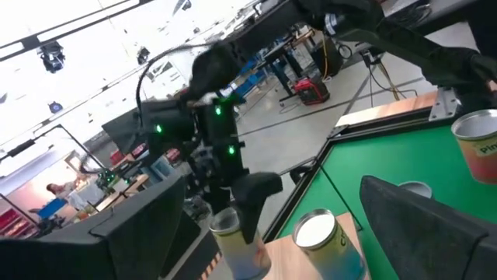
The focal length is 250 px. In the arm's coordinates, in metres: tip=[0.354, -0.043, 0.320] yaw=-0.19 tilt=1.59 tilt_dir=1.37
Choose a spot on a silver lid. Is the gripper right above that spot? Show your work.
Silver lid: pixel (314, 226)
Spot straight below the gripper: below the image
Offset right in the image ≈ -0.024 m
Offset up in the image ≈ 0.198 m
Image right, in the arm's axes = (cos(yaw), sin(yaw)) = (cos(-0.19), sin(-0.19)) = (0.982, -0.189)
Image up, in the arm's axes = (-sin(yaw), cos(yaw)) = (0.189, 0.982)
Move = offset right · image right + offset up · image up = -0.024 · (0.982, -0.189) + 0.198 · (0.189, 0.982) = (0.014, 0.199) m
New position = tip + move = (0.354, -0.043) + (0.014, 0.199) = (0.368, 0.156) m
Length of the move = √(0.014² + 0.199²) = 0.199 m
Lined up (within 0.02 m)? 0.199 ≥ 0.02, so no
